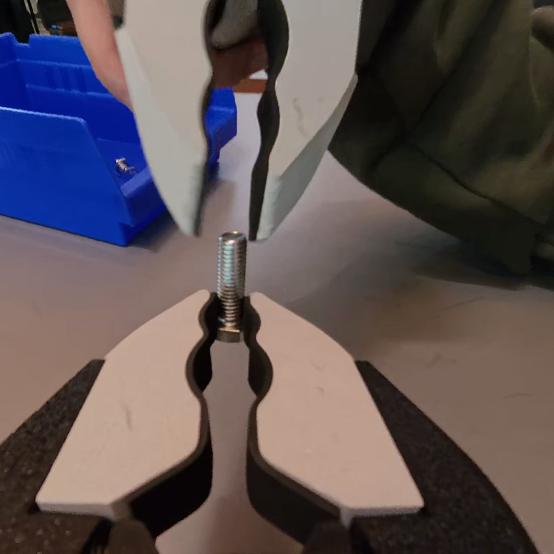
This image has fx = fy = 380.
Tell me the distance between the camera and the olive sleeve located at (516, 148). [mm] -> 243 mm
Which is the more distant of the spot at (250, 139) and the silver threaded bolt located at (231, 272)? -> The spot at (250, 139)
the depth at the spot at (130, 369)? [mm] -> 85 mm
